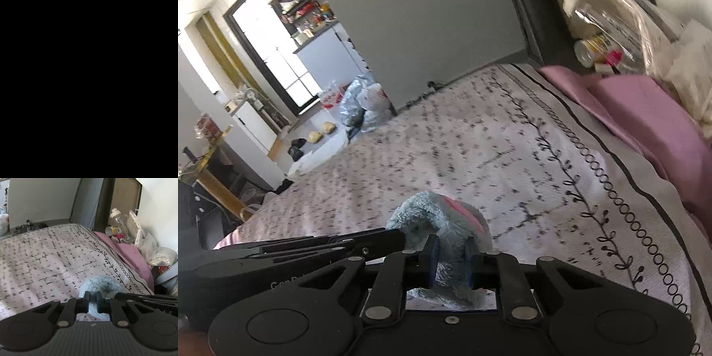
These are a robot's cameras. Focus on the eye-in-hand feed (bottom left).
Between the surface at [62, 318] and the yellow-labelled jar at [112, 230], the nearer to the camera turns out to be the surface at [62, 318].
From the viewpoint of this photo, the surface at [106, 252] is 388 mm away.
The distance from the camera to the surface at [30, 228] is 1031 mm.
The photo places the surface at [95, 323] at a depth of 60 mm.
